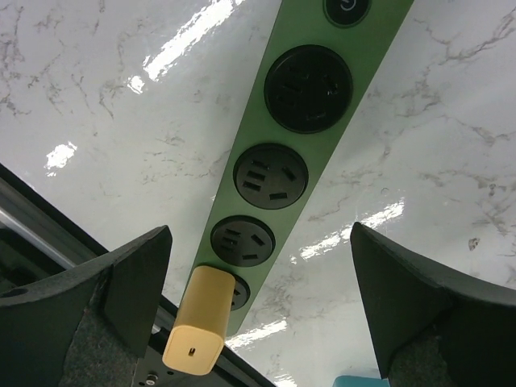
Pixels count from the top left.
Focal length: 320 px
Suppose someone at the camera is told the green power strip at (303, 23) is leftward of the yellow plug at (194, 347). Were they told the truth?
no

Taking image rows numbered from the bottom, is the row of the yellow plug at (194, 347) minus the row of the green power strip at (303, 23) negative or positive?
negative

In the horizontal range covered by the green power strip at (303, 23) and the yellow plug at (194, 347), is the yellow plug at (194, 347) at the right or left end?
left

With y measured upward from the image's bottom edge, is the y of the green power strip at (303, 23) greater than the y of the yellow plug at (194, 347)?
yes

